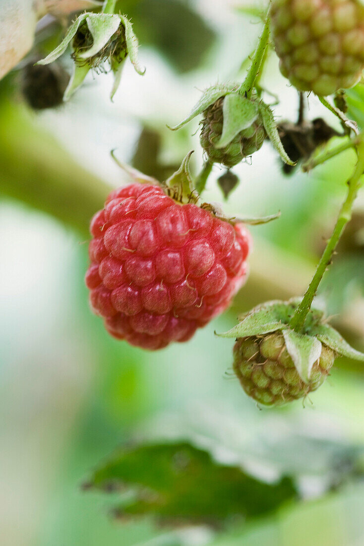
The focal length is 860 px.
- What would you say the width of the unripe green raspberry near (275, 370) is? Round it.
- 1 cm
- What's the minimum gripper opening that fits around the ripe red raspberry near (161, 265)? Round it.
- 2 cm
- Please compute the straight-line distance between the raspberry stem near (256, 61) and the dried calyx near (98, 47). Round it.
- 2 cm
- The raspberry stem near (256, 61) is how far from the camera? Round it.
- 10 cm
